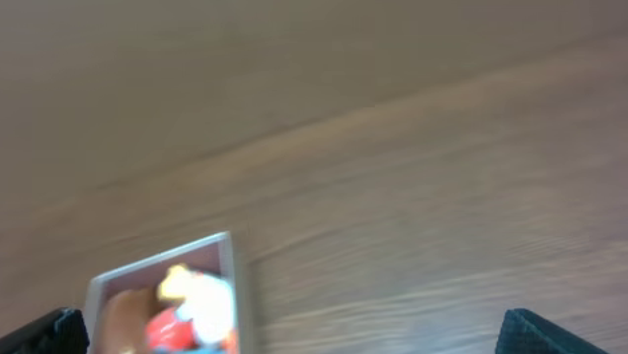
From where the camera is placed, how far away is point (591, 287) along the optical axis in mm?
485

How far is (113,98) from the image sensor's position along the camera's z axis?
72.1 centimetres

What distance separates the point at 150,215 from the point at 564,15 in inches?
30.35

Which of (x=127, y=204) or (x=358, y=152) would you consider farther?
(x=127, y=204)

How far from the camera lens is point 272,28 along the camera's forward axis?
2.206ft

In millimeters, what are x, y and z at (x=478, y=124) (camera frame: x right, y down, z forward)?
(254, -82, 691)

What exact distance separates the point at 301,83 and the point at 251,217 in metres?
0.247

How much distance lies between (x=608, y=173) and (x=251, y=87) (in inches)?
20.92

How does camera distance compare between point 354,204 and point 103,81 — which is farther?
point 103,81

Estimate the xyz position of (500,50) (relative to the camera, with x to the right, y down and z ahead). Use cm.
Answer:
(31.3, -21.4, 75.2)

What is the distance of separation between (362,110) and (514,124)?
0.819 ft

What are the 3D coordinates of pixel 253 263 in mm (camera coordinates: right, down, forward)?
(-89, 126, 629)

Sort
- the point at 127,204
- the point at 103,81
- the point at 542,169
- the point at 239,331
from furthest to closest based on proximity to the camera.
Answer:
the point at 127,204, the point at 103,81, the point at 542,169, the point at 239,331

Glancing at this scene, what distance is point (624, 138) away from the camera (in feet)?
1.965

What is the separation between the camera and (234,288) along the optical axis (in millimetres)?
524

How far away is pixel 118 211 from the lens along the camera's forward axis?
79.4 cm

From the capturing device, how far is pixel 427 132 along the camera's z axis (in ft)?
2.324

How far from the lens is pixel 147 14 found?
63.1 centimetres

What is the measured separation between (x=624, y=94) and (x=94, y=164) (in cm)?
89.3

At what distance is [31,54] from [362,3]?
52.0 centimetres

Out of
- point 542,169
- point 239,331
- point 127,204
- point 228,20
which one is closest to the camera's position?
point 239,331

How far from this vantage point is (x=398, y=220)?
610 mm

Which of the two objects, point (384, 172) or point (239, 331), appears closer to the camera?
point (239, 331)
